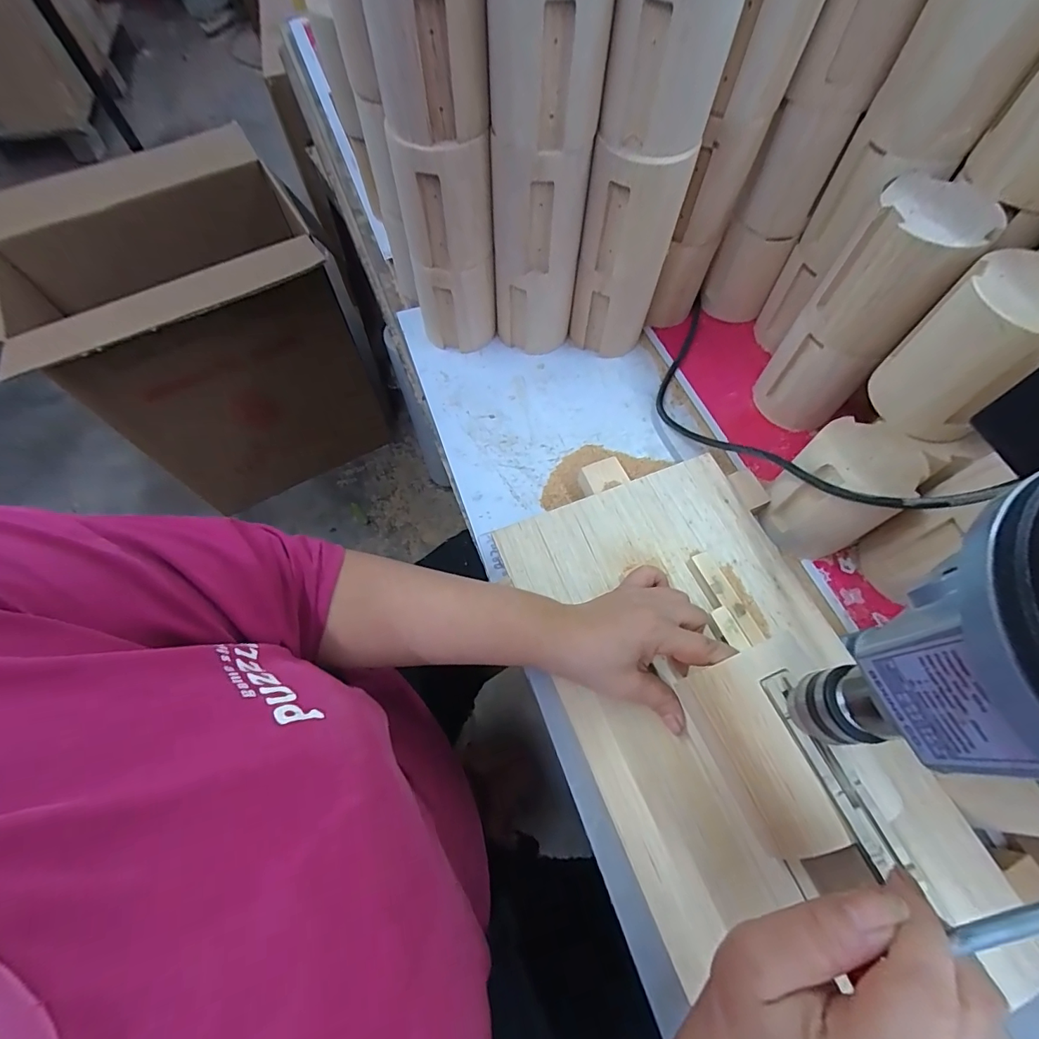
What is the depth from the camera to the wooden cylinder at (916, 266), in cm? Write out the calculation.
Edge pixels: (970, 185), (817, 341)
Actual size across the line of sight: about 16.9 cm
Apparent size = sqrt((970 - 817)^2 + (341 - 185)^2) = 219 px
Focal length: about 480 px
Depth = focal length * actual size / apparent size = 480 * 16.9 / 219 = 37.0 cm
